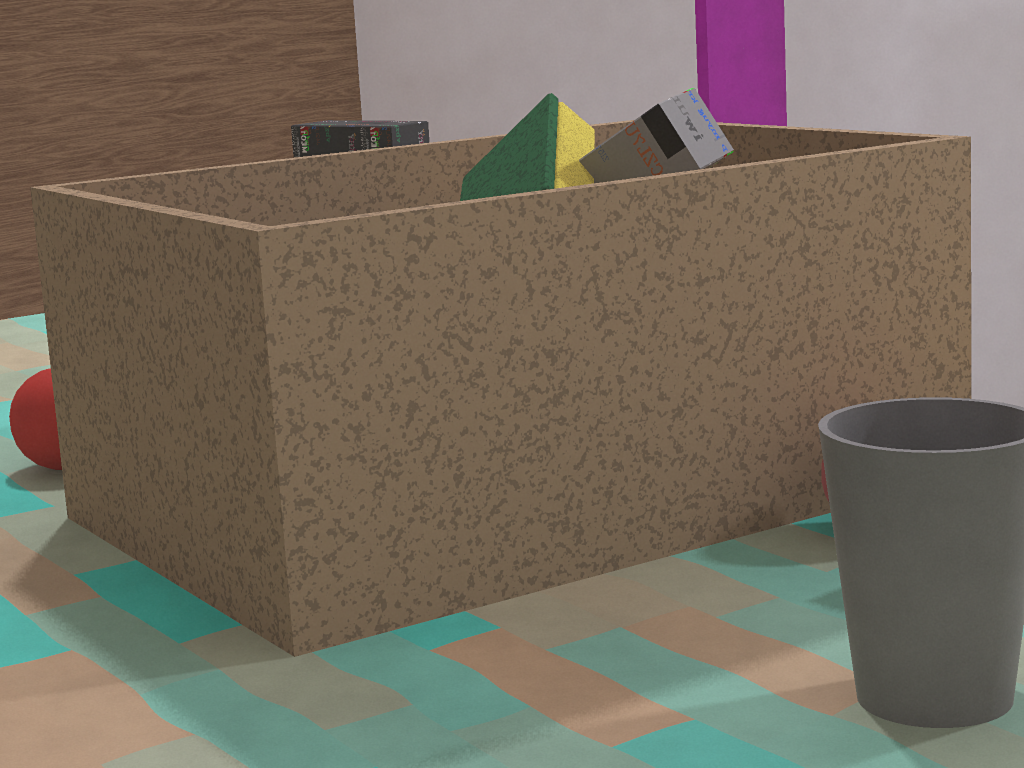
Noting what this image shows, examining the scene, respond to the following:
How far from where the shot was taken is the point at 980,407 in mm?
661

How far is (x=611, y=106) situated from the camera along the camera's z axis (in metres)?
4.70

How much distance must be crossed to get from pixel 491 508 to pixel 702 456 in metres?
0.11

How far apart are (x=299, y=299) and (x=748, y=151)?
38.8 centimetres

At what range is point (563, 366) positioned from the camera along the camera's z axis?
0.78 metres

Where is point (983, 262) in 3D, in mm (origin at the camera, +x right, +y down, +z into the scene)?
(1069, -276, 4185)

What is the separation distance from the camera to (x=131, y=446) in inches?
33.43

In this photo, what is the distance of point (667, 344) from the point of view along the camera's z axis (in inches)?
31.92

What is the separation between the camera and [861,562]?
626 millimetres

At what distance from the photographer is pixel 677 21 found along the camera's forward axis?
453.3 centimetres

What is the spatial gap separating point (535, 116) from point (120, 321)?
0.23m

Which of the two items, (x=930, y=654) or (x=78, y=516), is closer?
(x=930, y=654)

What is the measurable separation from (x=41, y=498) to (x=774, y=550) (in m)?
0.40

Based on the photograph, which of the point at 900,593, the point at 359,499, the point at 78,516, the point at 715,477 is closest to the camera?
the point at 900,593

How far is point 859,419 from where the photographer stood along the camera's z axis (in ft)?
2.18

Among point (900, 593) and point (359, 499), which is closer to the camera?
point (900, 593)

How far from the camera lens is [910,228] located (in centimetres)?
88.1

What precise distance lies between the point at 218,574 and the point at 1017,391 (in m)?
3.65

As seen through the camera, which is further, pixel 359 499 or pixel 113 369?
pixel 113 369

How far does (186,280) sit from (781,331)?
272mm

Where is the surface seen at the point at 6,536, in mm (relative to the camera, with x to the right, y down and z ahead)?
(-252, 76, 920)

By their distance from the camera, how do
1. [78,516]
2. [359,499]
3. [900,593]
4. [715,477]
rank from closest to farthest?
1. [900,593]
2. [359,499]
3. [715,477]
4. [78,516]

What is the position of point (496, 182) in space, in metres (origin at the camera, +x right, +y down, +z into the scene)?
(-0.008, -0.099, 0.908)
